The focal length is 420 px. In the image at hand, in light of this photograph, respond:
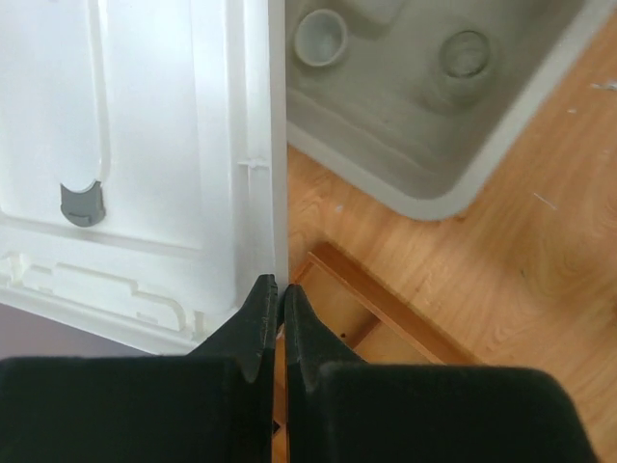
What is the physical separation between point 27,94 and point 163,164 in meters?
0.071

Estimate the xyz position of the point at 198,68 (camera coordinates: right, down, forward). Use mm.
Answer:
(-37, -55, 138)

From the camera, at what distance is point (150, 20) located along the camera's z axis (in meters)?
0.145

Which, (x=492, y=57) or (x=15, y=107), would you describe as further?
(x=492, y=57)

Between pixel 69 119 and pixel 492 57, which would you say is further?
pixel 492 57

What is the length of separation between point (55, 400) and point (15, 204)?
0.617 ft

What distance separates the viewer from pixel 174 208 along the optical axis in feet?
0.517

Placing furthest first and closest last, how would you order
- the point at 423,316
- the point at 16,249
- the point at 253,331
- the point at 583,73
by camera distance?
1. the point at 423,316
2. the point at 583,73
3. the point at 16,249
4. the point at 253,331

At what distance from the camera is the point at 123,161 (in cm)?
16.0

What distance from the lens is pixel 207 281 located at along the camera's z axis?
0.522ft

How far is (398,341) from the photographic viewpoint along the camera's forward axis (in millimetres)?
411

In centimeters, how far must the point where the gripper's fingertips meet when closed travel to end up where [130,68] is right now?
9.9

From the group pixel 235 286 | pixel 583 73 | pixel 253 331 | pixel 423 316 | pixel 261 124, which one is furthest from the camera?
pixel 423 316

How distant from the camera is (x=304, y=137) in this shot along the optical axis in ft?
0.863

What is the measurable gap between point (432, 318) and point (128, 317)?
303mm

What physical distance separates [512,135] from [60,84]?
0.214m

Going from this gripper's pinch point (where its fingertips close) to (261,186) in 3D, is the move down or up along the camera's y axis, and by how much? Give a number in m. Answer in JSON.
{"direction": "up", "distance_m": 0.035}

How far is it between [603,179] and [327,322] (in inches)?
10.61

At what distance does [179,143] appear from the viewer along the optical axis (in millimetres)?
150

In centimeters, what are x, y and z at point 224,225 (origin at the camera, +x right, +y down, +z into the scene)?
(-3.1, -0.2, 14.9)

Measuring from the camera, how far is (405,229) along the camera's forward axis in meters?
0.395

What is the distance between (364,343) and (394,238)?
0.369 feet

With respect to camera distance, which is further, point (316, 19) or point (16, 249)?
point (316, 19)

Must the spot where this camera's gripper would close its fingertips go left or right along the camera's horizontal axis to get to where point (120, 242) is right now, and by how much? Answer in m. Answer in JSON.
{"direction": "left", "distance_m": 0.067}

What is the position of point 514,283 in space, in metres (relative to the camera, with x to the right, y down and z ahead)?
(0.178, 0.045, 0.370)

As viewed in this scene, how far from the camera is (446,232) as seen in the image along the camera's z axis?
0.383 m

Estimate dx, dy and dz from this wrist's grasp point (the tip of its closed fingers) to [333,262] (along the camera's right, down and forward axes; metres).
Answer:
(0.032, 0.009, 0.246)
